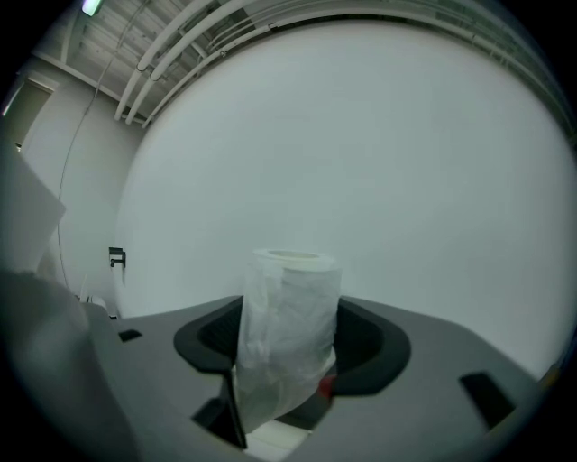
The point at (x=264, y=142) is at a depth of 20.7 cm.
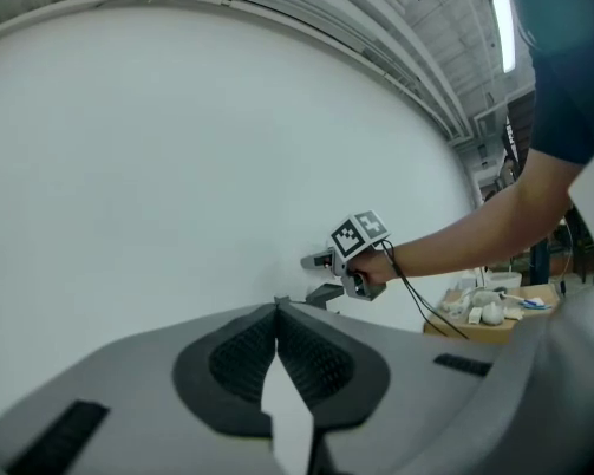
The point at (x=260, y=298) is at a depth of 43.9 cm.
